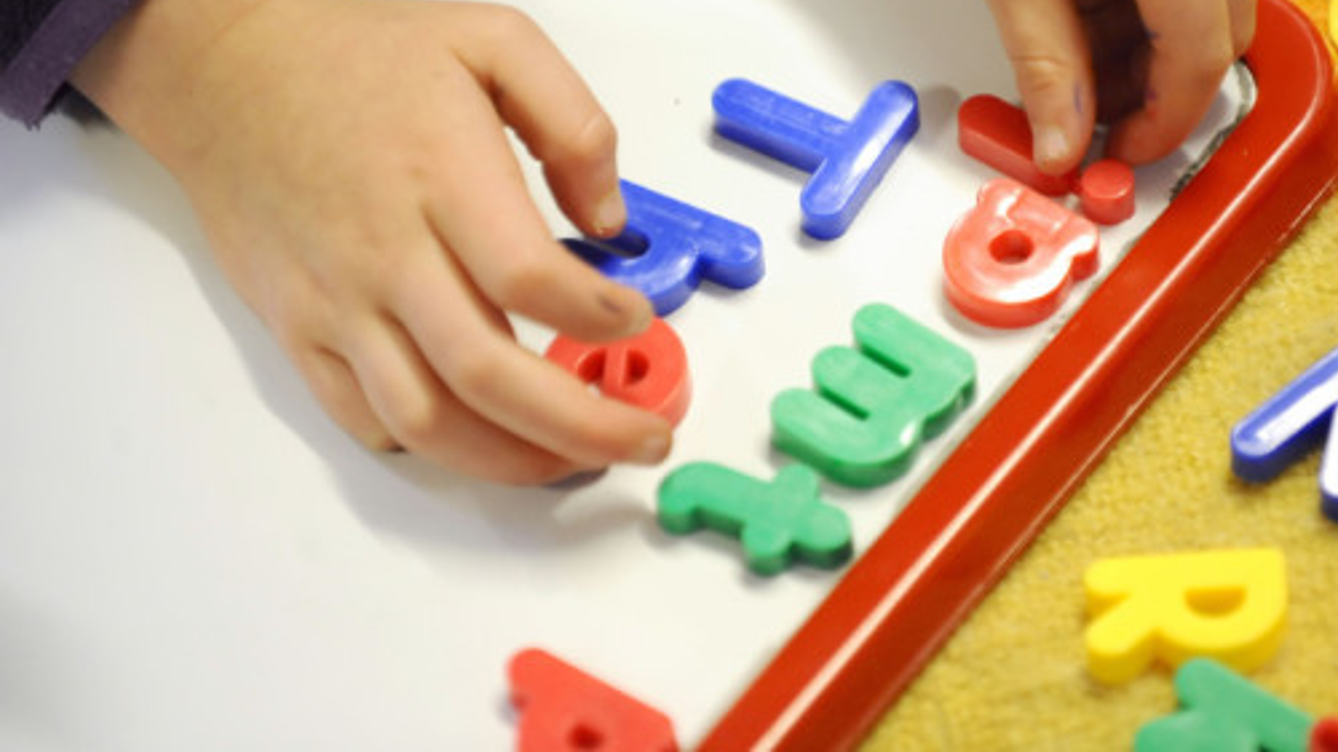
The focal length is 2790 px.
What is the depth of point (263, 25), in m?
0.49
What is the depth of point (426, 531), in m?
0.47
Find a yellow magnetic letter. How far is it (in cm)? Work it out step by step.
Position in the image: (1186, 611)
Edge pixels: (1090, 624), (1288, 595)
Apparent size = sqrt((1288 - 1090)^2 + (624 - 595)^2) = 200 px
Physical size: about 3.2 cm
Depth = focal length * physical size / apparent size = 2790 * 3.2 / 200 = 44.6 cm
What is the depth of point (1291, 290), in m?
0.49
